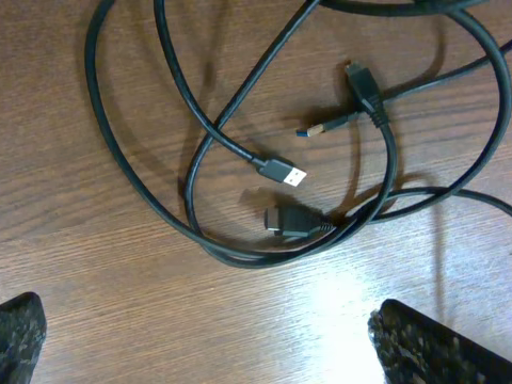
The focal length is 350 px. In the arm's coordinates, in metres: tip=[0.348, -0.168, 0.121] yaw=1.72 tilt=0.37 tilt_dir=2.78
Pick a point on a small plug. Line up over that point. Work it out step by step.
Small plug: pixel (291, 220)
Where the gripper would land: (178, 220)
Offset right in the picture: about 0.072 m
Offset up in the picture: about -0.001 m
Picture right, in the arm's axes = (cos(yaw), sin(yaw)) = (cos(1.72), sin(1.72)) = (-0.149, 0.989)
Picture up, in the arm's axes = (-sin(yaw), cos(yaw)) = (-0.989, -0.149)
Move = offset right * picture right + offset up * picture up = 0.072 * (-0.149, 0.989) + (-0.001) * (-0.989, -0.149) = (-0.010, 0.071) m
New position = tip + move = (0.348, -0.168) + (-0.010, 0.071) = (0.338, -0.097) m
Length of the move = sqrt((-0.010)^2 + 0.071^2) = 0.072 m
Lined up before the move (within 0.02 m)? 0.072 >= 0.02, so no
